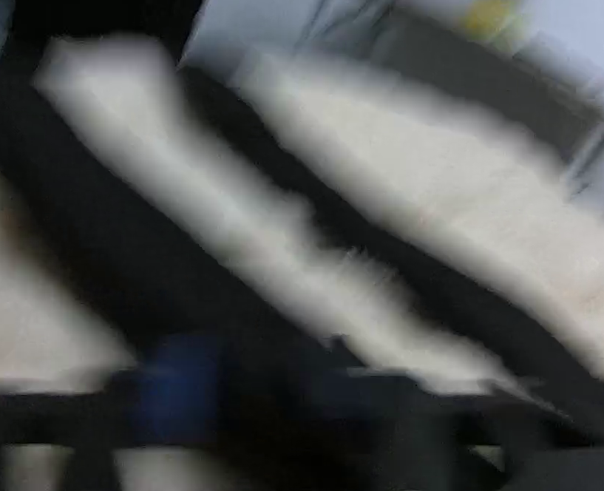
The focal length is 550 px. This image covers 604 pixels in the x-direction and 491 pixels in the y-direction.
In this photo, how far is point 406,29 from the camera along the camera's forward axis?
185.6 cm

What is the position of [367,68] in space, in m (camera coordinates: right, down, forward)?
(0.253, -0.658, 1.979)

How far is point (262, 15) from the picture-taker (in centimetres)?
206.3

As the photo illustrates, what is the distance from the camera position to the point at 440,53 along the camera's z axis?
1.78 meters

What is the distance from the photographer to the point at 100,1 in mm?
1470

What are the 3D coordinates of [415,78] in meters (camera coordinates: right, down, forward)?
(0.407, -0.584, 1.859)

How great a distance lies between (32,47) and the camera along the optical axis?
1.41 meters

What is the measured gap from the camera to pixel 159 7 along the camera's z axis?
1.62 metres

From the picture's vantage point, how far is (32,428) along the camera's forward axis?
74 mm

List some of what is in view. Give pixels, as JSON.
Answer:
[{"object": "black band", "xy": [108, 206]}]

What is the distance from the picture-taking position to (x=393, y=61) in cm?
190.8
